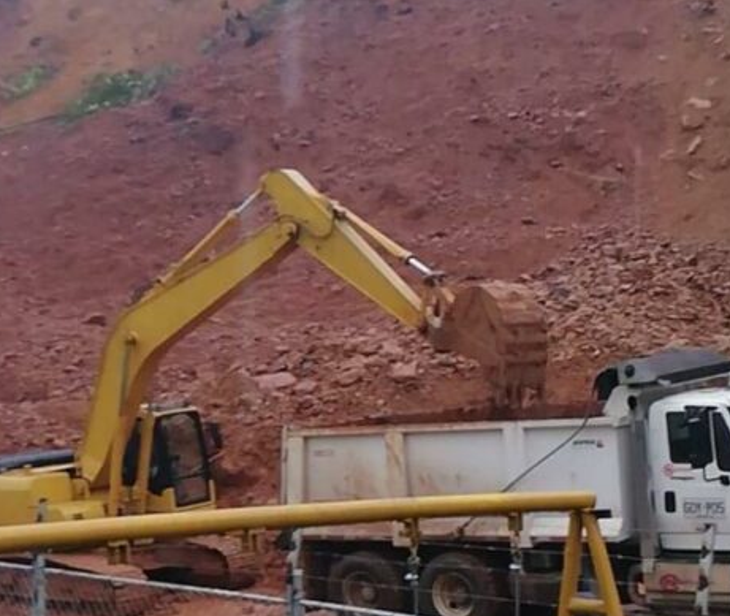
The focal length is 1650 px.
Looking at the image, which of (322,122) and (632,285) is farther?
(322,122)

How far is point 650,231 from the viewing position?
30047 mm

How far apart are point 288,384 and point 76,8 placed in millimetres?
34819

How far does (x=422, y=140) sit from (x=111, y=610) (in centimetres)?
2350

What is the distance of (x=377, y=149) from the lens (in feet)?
120

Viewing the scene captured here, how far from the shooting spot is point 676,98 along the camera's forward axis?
34.9 metres

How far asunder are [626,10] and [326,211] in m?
23.8

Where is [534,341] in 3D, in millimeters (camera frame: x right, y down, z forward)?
(1570, 308, 15252)

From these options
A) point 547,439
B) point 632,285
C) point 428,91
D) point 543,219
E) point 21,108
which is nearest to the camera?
point 547,439

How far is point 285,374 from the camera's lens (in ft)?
83.7

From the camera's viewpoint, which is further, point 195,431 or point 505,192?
point 505,192

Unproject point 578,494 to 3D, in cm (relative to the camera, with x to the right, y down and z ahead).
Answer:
(68, 59, 519)

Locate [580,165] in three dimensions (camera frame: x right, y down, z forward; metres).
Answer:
(4.41, -2.92, 33.82)

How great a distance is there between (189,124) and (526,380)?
83.7 ft

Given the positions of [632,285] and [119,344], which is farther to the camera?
[632,285]

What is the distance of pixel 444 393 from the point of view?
23915 millimetres

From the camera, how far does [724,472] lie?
13952 mm

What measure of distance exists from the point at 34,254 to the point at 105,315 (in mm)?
3946

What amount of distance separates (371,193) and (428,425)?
64.8 feet

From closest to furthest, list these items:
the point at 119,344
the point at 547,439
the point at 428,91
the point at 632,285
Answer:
the point at 547,439 → the point at 119,344 → the point at 632,285 → the point at 428,91

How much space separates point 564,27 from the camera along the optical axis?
38.8 metres

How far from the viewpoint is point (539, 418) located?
14787 millimetres

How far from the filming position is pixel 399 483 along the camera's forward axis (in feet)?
50.4
